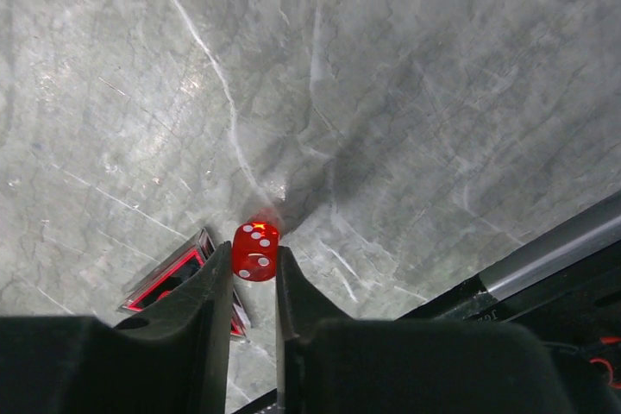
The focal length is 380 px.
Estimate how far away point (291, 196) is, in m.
0.148
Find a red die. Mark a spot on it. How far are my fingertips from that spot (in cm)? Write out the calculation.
Where the fingertips would meet: at (255, 252), depth ≈ 14.9 cm
Red die: at (256, 235), depth ≈ 14.8 cm
Forward = object depth - fingertip depth = 14.8 - 14.9 = -0.1 cm
Right of the fingertips ≈ 0.1 cm
Down from the fingertips ≈ -0.7 cm
Distance = sqrt(forward^2 + right^2 + down^2) = sqrt((-0.1)^2 + 0.1^2 + (-0.7)^2) = 0.7 cm
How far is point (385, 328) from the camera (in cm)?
3.3
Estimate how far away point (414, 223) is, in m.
0.149
